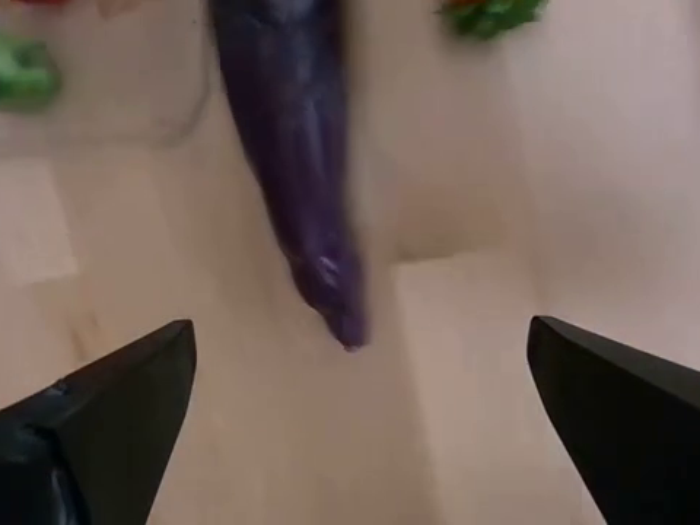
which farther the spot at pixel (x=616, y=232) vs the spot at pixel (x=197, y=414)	The spot at pixel (x=197, y=414)
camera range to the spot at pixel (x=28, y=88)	17.8 cm
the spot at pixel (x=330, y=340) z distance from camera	18.8 cm
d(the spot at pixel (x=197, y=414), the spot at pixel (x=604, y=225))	18.0 cm
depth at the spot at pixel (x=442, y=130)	16.2 cm
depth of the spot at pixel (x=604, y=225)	15.6 cm
